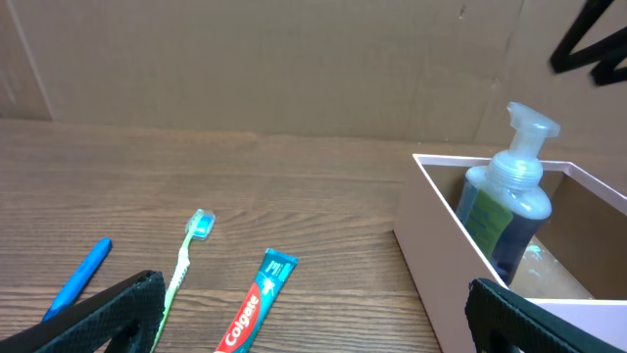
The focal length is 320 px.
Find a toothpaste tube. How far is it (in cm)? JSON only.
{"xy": [279, 263], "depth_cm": 31.5}
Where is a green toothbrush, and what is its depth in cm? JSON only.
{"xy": [201, 222], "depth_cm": 35.8}
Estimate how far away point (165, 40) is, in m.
0.519
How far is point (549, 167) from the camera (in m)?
0.351
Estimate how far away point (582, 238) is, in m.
0.329
